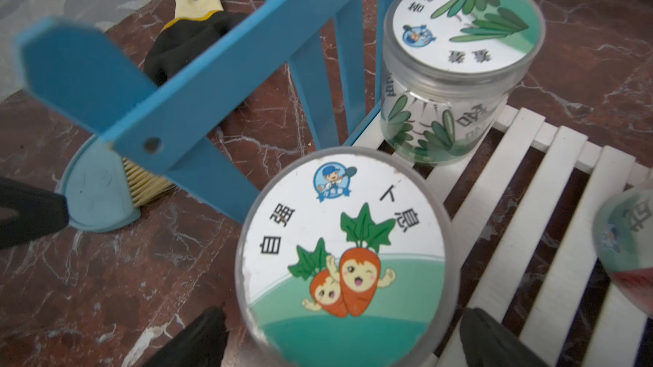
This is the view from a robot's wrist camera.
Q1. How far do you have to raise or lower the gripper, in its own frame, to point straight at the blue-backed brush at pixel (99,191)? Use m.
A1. down by 0.030

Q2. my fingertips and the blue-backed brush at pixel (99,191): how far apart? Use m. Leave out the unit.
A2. 0.280

